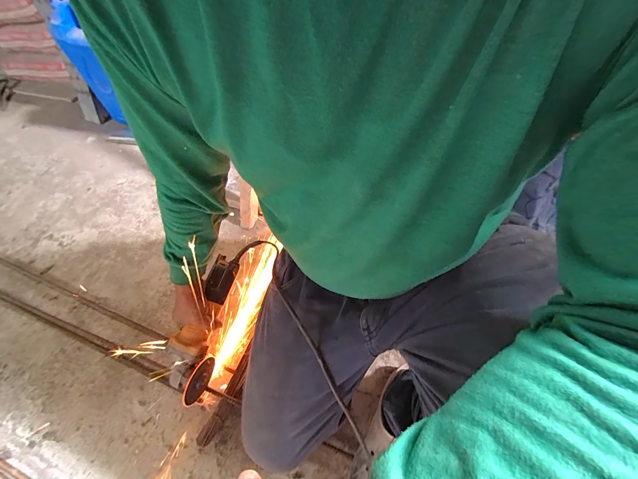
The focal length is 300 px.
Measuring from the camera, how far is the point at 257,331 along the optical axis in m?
0.494

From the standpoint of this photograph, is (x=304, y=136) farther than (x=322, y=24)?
Yes

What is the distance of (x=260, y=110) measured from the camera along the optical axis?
221 mm

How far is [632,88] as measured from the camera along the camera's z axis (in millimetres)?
134

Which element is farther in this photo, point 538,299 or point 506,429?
point 538,299

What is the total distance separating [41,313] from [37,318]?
1.4 centimetres

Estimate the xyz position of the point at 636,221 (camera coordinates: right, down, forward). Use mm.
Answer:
(143, -8, 135)

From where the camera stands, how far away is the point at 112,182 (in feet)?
3.444

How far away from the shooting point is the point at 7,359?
2.308 ft

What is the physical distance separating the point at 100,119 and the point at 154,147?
3.949 ft

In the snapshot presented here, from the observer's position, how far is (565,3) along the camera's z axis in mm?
123

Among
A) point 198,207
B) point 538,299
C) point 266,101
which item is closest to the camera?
point 266,101

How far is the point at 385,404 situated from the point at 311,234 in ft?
1.161

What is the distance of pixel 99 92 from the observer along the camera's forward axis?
1090 mm

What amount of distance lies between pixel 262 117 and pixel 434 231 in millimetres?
163

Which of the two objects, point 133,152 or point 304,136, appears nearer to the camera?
point 304,136

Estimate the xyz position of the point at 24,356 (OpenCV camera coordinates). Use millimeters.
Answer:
(-692, 274, 705)

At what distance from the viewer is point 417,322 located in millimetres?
327

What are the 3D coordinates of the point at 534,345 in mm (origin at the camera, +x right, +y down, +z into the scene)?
(114, 56, 159)

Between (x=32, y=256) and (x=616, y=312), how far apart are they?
4.000 feet

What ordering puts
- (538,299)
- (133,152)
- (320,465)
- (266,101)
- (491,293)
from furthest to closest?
(133,152) > (320,465) > (491,293) > (538,299) > (266,101)

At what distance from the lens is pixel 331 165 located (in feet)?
0.809

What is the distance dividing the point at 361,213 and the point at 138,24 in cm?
20.3
